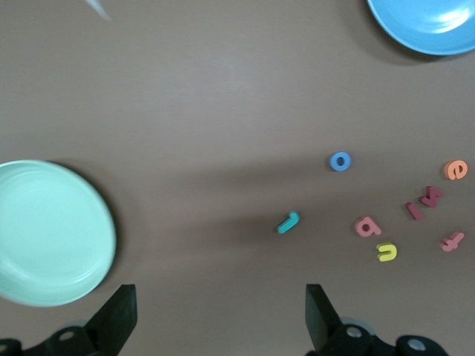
Relative to the green plate seen at 52,234, the blue plate seen at 430,26 is on the right in the image.
Gripper direction (vertical, image) to get closer to the blue plate seen at 430,26: up.
Considering only the image's vertical axis, the way the blue plate seen at 430,26 lies from the green plate seen at 52,234 is up.
